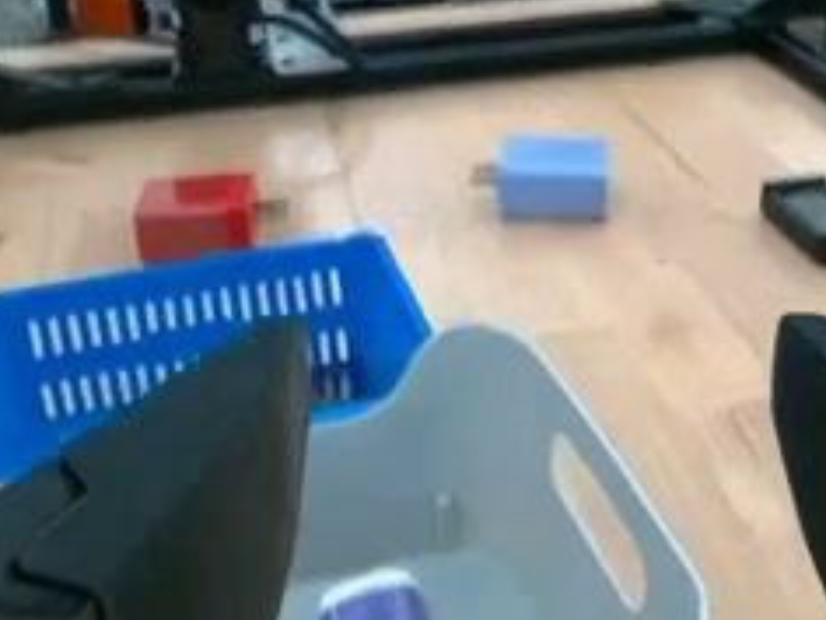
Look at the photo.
Ignore everything else; how wide is the pale blue block?
5.8 cm.
What's the depth to the pale blue block?
54.8 cm.
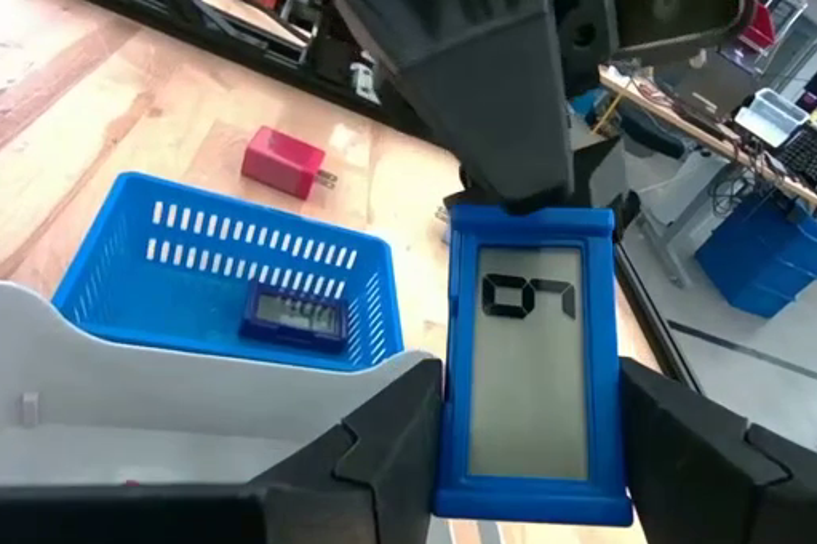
Ignore everything else; how wide is the grey display?
2.0 cm.
What's the depth to the grey display?
9.4 cm.
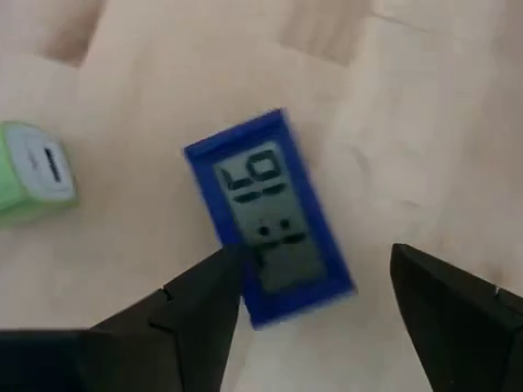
Ignore everything else; how wide is the display?
3.4 cm.
What's the depth to the green block?
10.5 cm.
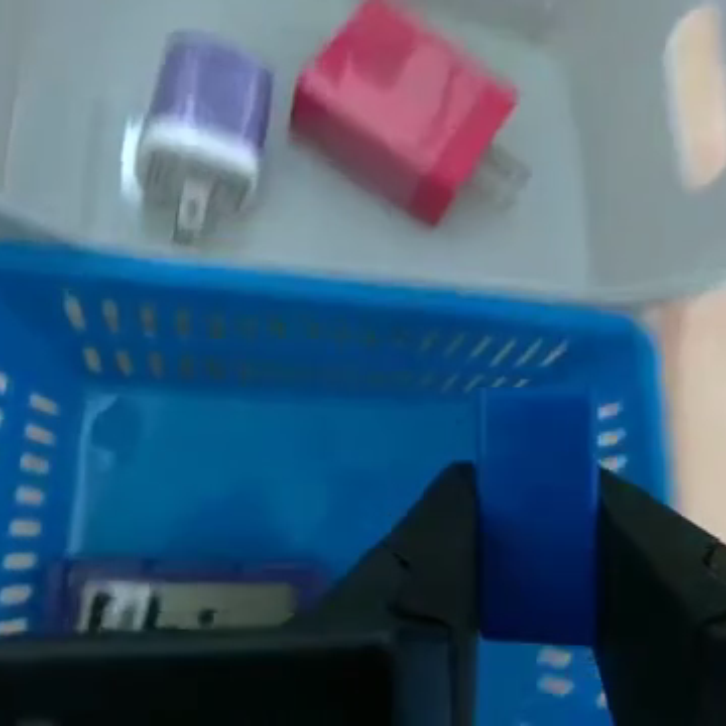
Ignore everything else; how wide is the purple block?
3.1 cm.
What's the depth to the dark blue flat rectangle?
9.3 cm.
